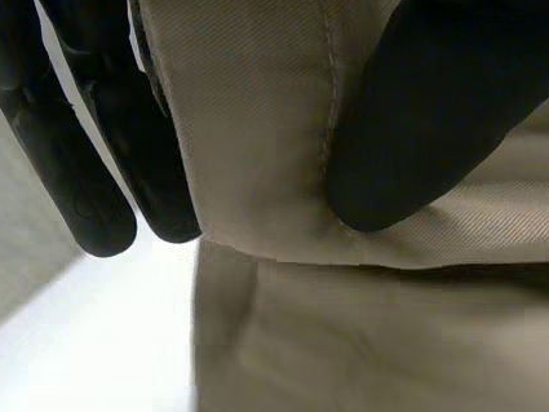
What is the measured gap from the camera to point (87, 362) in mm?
364

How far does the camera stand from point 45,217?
59.8cm

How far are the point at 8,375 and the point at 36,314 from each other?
11.1 centimetres

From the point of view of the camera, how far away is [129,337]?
0.36 metres

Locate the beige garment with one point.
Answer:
[275, 111]

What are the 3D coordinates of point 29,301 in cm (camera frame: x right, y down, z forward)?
(-29.4, 11.4, 57.9)

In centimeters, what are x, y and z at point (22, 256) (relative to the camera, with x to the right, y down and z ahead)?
(-30.0, 5.9, 57.9)

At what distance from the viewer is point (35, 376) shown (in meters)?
0.39

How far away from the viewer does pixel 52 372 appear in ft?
1.24

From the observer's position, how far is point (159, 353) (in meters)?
0.32

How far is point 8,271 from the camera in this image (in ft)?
1.86

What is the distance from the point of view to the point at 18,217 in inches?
22.74
